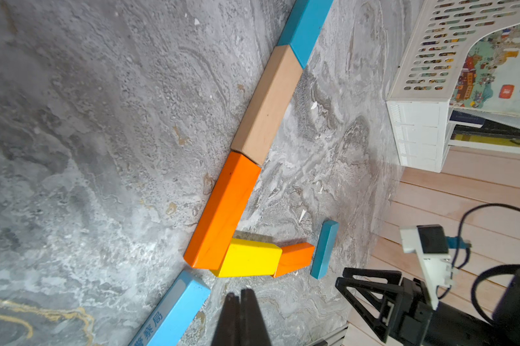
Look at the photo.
shallower of the light blue leg block at (151,345) and the yellow body block at (250,258) = the light blue leg block
the orange body block at (223,212) width (real) = 3.1 cm
Euclidean the yellow body block at (250,258)–the orange body block at (223,212) = 6.5 cm
